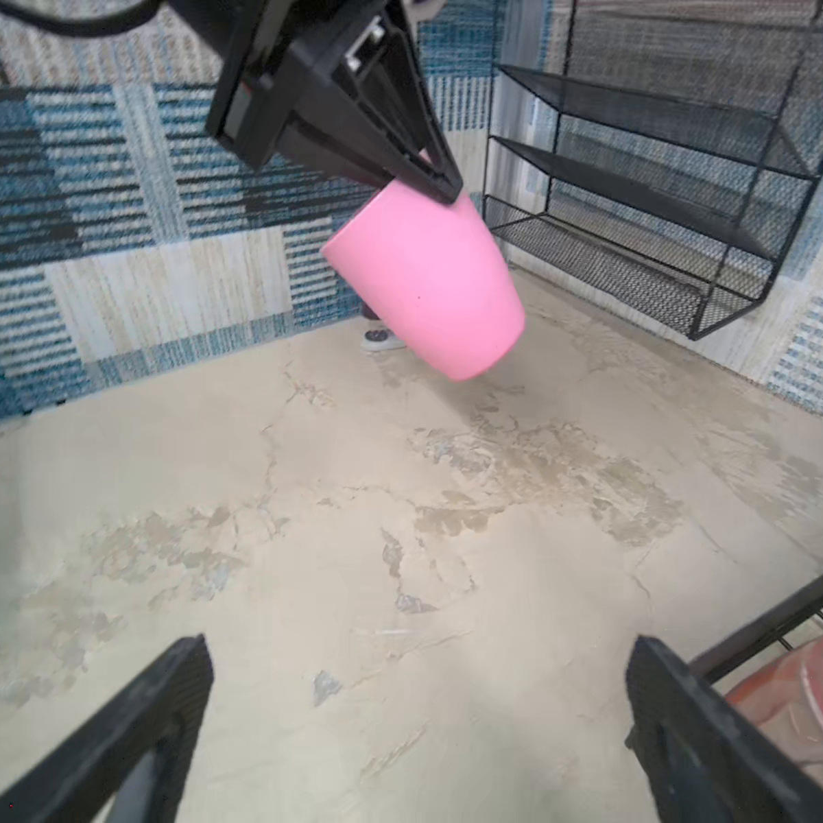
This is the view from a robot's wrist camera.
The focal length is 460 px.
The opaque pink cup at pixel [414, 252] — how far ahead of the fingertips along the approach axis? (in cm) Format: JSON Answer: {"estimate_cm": 15.8}
